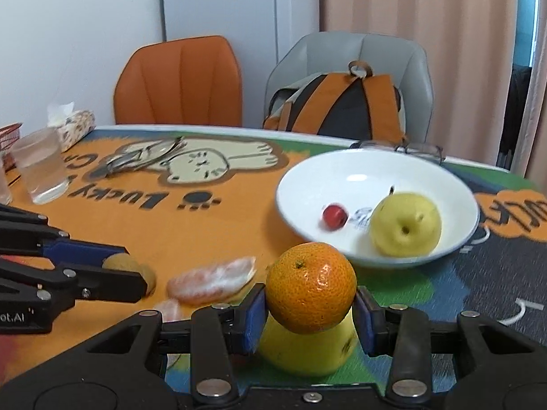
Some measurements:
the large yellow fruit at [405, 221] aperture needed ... 5.9 cm.
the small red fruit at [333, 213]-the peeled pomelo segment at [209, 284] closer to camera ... The peeled pomelo segment.
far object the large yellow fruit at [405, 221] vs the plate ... The plate.
